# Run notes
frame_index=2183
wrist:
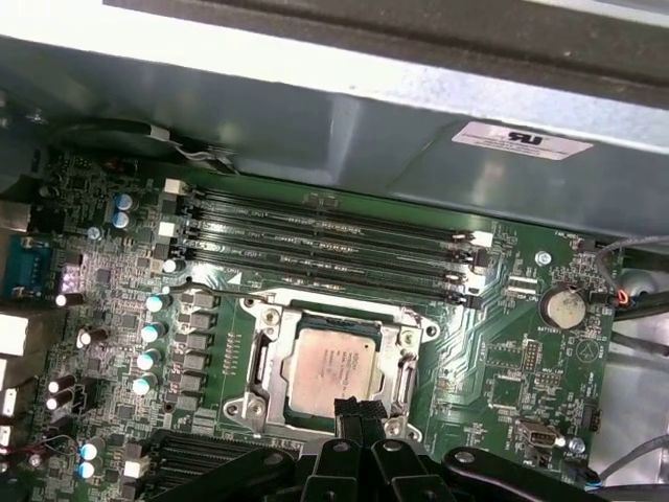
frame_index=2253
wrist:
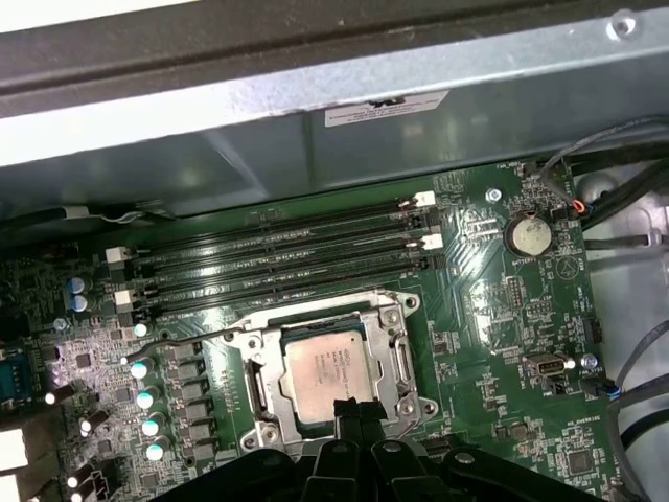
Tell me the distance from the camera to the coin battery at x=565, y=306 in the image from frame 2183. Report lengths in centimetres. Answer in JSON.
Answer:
{"estimate_cm": 21.2}
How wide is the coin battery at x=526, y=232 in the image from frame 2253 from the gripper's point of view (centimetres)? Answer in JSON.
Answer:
{"estimate_cm": 2.4}
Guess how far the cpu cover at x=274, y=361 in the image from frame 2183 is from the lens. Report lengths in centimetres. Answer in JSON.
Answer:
{"estimate_cm": 20.6}
